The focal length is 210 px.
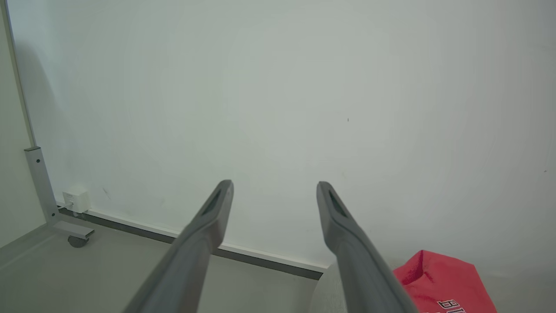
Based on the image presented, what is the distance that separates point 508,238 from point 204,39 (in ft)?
3.457

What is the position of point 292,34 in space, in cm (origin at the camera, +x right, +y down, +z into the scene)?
(3.8, -35.1, 53.1)

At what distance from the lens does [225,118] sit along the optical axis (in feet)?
2.114

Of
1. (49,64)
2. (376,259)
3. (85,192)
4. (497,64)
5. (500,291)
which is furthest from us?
(85,192)

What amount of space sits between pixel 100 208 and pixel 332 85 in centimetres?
103.4

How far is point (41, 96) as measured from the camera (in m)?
0.751

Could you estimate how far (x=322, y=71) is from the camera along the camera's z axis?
547mm

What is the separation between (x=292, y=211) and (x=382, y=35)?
53.9cm

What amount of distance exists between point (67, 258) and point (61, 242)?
10.9 centimetres

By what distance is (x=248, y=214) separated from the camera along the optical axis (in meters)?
0.748

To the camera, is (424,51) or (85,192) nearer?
(424,51)

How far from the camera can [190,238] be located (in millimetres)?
75

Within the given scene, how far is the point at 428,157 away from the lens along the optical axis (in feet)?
1.859

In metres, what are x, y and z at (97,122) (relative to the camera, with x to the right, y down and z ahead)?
(-0.643, -0.182, 0.738)

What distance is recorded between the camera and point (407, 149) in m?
0.571

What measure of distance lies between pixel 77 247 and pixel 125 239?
161 mm

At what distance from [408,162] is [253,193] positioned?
473 mm

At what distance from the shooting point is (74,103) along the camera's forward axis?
0.730 m

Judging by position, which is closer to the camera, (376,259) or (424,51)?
(376,259)

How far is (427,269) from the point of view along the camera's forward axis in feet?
1.073

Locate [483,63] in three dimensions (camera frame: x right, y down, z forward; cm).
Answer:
(47.8, -25.6, 46.7)

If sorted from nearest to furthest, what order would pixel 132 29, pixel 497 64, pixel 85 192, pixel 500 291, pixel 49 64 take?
pixel 500 291 < pixel 497 64 < pixel 132 29 < pixel 49 64 < pixel 85 192

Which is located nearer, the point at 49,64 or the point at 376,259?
the point at 376,259
